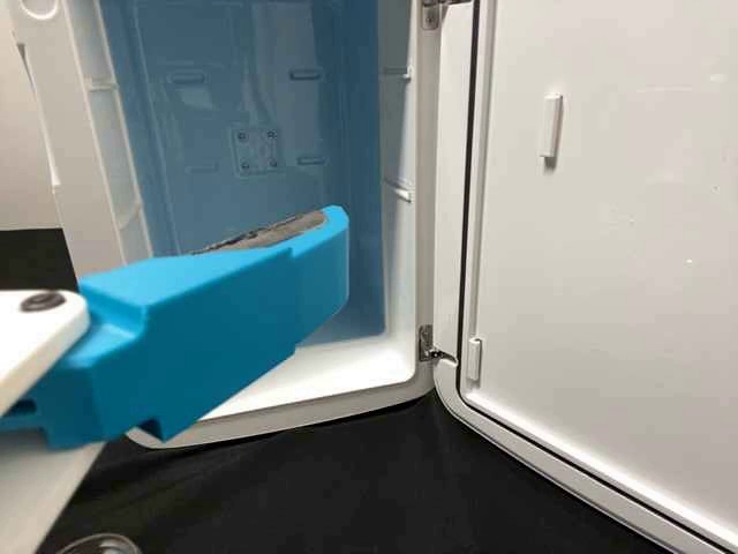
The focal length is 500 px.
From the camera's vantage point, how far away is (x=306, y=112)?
0.533m

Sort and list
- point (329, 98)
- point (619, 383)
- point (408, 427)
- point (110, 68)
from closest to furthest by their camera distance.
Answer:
point (619, 383), point (110, 68), point (408, 427), point (329, 98)

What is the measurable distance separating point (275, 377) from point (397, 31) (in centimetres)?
29.7

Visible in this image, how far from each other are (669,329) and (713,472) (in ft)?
0.262

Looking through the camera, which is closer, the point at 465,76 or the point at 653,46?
the point at 653,46

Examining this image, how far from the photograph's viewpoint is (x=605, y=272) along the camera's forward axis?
0.285m

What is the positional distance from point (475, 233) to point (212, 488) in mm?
265

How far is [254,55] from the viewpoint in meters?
0.504

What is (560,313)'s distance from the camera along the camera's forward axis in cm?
31.5

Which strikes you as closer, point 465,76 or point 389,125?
point 465,76

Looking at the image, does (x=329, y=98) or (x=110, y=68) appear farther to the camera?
(x=329, y=98)

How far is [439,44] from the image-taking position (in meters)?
0.331

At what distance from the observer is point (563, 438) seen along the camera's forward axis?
34.0 cm

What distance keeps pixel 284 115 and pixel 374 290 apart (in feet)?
0.679

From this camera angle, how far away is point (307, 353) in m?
0.482

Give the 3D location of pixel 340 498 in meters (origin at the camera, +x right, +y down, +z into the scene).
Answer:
(-0.017, 0.155, 0.355)

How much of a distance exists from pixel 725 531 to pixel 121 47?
56.7 cm

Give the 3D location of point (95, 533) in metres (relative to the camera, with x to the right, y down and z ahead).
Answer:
(-0.180, 0.171, 0.340)

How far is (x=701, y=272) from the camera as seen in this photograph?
0.809 feet

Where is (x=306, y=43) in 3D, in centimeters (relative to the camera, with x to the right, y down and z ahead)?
(-5.8, -23.6, 50.8)

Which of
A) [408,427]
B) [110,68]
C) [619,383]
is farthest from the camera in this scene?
[408,427]

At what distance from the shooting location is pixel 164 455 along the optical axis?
0.405 m

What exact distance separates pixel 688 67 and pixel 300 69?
37.7 centimetres
